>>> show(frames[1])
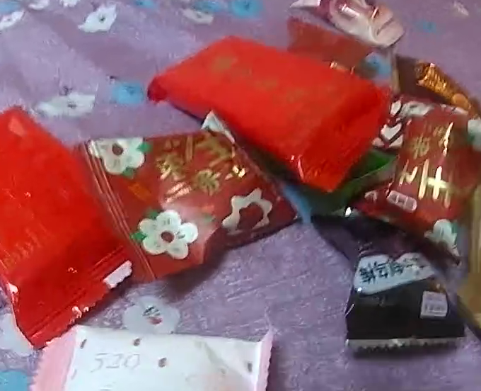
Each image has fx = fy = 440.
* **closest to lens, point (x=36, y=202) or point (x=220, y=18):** Point (x=36, y=202)
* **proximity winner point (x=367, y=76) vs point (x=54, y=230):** Point (x=54, y=230)
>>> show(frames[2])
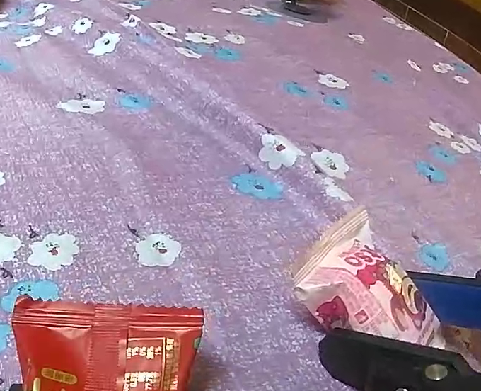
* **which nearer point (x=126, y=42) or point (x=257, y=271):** Point (x=257, y=271)
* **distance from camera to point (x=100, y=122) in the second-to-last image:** 19.2 centimeters
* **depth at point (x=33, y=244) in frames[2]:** 15.6 centimeters
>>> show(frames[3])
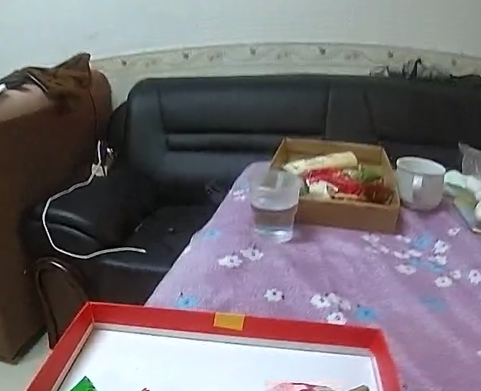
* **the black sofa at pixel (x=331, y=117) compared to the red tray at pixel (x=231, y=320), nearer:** The red tray
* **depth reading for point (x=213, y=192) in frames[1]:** 14.9 centimeters
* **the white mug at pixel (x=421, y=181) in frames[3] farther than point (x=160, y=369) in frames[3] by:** 31.3 centimeters
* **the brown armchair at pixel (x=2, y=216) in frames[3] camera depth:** 124.4 centimeters
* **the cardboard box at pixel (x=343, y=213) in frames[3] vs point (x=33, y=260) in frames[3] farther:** Point (x=33, y=260) in frames[3]
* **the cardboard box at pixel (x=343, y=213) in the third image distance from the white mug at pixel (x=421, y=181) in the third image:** 15.1 centimeters
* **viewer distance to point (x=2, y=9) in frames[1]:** 27.7 centimeters
